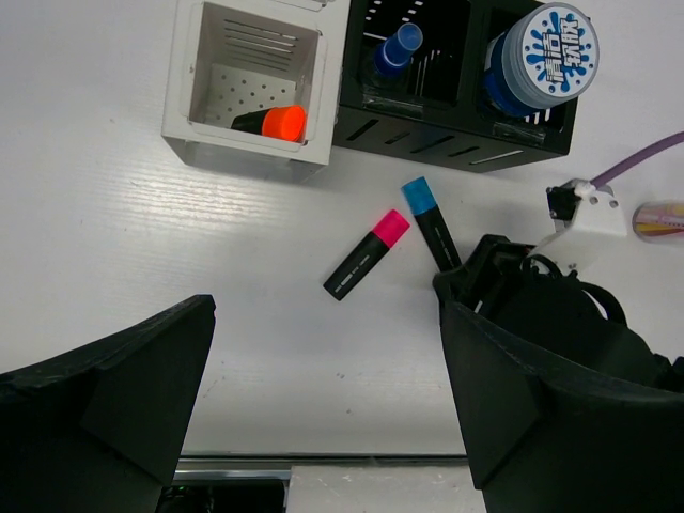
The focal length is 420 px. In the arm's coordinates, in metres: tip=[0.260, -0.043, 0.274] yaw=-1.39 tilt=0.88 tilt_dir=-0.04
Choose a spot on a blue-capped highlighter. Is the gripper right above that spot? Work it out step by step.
Blue-capped highlighter: pixel (417, 191)
Going straight down, the gripper lands at: (267, 268)
Offset right in the image: about 0.148 m
Offset up in the image: about 0.077 m
Image right, in the arm's axes = (cos(yaw), sin(yaw)) = (cos(-1.39), sin(-1.39)) = (0.180, -0.984)
Image up, in the arm's axes = (-sin(yaw), cos(yaw)) = (0.984, 0.180)
Move = offset right * image right + offset up * image up = 0.148 * (0.180, -0.984) + 0.077 * (0.984, 0.180) = (0.102, -0.132) m
Target = tip + move = (0.260, -0.043) + (0.102, -0.132) = (0.362, -0.175) m
Distance to move = sqrt(0.102^2 + (-0.132)^2) = 0.167 m
Lined up (within 0.02 m)? 0.167 >= 0.02, so no
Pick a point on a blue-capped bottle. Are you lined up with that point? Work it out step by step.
Blue-capped bottle: pixel (388, 63)
Going straight down, the gripper lands at: (267, 268)
Offset right in the image: about 0.072 m
Offset up in the image: about 0.147 m
Image right, in the arm's axes = (cos(yaw), sin(yaw)) = (cos(-1.39), sin(-1.39)) = (0.180, -0.984)
Image up, in the arm's axes = (-sin(yaw), cos(yaw)) = (0.984, 0.180)
Move = offset right * image right + offset up * image up = 0.072 * (0.180, -0.984) + 0.147 * (0.984, 0.180) = (0.158, -0.044) m
Target = tip + move = (0.260, -0.043) + (0.158, -0.044) = (0.418, -0.087) m
Distance to move = sqrt(0.158^2 + (-0.044)^2) = 0.164 m
Lined up (within 0.02 m)? 0.164 >= 0.02, so no
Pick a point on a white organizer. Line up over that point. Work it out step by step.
White organizer: pixel (246, 56)
Going straight down, the gripper lands at: (267, 268)
Offset right in the image: about -0.021 m
Offset up in the image: about 0.174 m
Image right, in the arm's axes = (cos(yaw), sin(yaw)) = (cos(-1.39), sin(-1.39)) = (0.180, -0.984)
Image up, in the arm's axes = (-sin(yaw), cos(yaw)) = (0.984, 0.180)
Move = offset right * image right + offset up * image up = -0.021 * (0.180, -0.984) + 0.174 * (0.984, 0.180) = (0.167, 0.052) m
Target = tip + move = (0.260, -0.043) + (0.167, 0.052) = (0.427, 0.009) m
Distance to move = sqrt(0.167^2 + 0.052^2) = 0.175 m
Lined up before the move (within 0.02 m)? 0.175 >= 0.02, so no
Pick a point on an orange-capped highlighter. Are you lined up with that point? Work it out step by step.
Orange-capped highlighter: pixel (283, 123)
Going straight down, the gripper lands at: (267, 268)
Offset right in the image: about 0.000 m
Offset up in the image: about 0.103 m
Image right, in the arm's axes = (cos(yaw), sin(yaw)) = (cos(-1.39), sin(-1.39)) = (0.180, -0.984)
Image up, in the arm's axes = (-sin(yaw), cos(yaw)) = (0.984, 0.180)
Move = offset right * image right + offset up * image up = 0.000 * (0.180, -0.984) + 0.103 * (0.984, 0.180) = (0.101, 0.019) m
Target = tip + move = (0.260, -0.043) + (0.101, 0.019) = (0.361, -0.024) m
Distance to move = sqrt(0.101^2 + 0.019^2) = 0.103 m
Lined up (within 0.02 m)? 0.103 >= 0.02, so no
